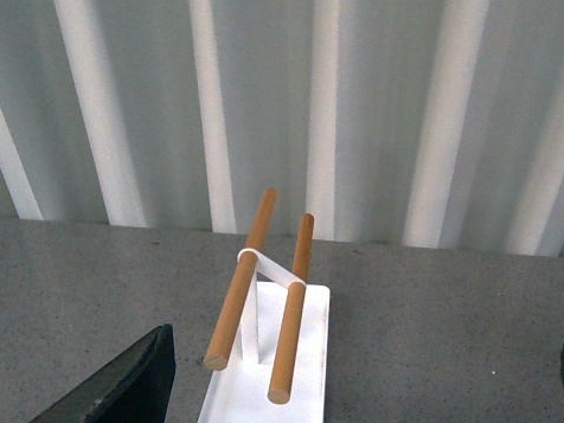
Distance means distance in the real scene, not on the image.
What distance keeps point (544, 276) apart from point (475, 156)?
0.188 meters

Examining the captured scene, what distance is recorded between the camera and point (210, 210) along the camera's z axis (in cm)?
71.8

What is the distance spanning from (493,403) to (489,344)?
0.085 meters

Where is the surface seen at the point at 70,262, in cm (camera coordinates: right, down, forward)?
(-27.6, 6.8, 63.8)

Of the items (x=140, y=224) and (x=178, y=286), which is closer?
(x=178, y=286)

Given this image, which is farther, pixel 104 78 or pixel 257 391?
pixel 104 78

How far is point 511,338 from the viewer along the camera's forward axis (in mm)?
497

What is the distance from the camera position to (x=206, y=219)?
0.739m

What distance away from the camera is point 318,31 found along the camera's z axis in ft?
1.830

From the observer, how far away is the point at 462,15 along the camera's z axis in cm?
52.4

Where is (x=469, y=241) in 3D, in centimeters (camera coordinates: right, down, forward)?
(28.3, 4.5, 69.2)

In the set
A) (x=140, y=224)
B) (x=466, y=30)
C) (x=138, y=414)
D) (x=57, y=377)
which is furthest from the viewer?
(x=140, y=224)

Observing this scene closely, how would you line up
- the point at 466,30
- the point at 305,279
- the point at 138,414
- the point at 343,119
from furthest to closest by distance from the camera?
the point at 343,119 → the point at 466,30 → the point at 305,279 → the point at 138,414

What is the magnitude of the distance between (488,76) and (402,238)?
0.253 m

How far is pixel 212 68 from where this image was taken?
58.1cm

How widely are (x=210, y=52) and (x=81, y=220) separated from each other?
37.1 cm

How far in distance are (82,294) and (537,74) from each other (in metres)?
0.615

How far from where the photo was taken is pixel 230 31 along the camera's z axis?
1.859ft

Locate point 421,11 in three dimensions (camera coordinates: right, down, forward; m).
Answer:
(0.160, -0.229, 0.546)

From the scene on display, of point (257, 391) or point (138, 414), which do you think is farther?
point (257, 391)

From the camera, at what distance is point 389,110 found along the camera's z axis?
61.1 cm

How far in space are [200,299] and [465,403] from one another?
31.3 centimetres

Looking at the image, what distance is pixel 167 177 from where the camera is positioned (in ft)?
2.345
